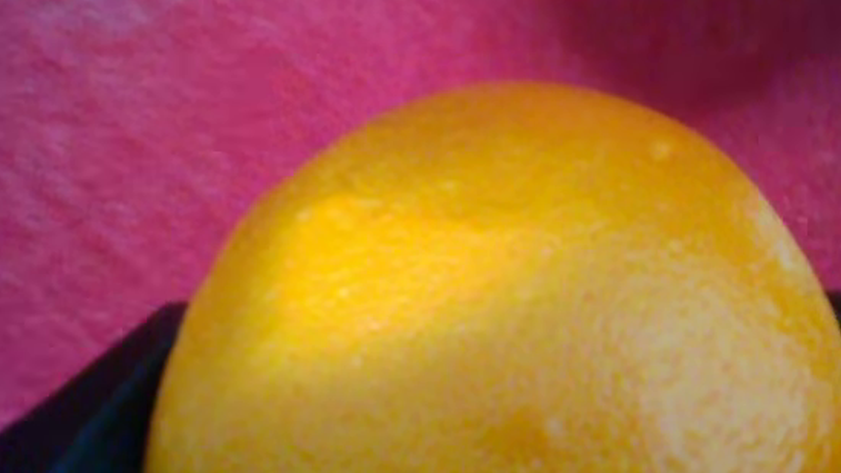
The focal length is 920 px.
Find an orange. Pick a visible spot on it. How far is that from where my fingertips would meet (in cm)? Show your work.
Where the fingertips would meet: pixel (499, 359), depth ≈ 12.4 cm
Orange: pixel (511, 296), depth ≈ 7.7 cm
Ahead = object depth − fingertip depth = 7.7 − 12.4 = -4.7 cm
Right of the fingertips ≈ 0.0 cm
Down from the fingertips ≈ -1.7 cm
Distance = √(ahead² + right² + down²) = √((-4.7)² + 0.0² + (-1.7)²) = 5.0 cm
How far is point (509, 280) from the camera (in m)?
0.077
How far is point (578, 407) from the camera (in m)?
0.073
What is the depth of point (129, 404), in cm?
9.5
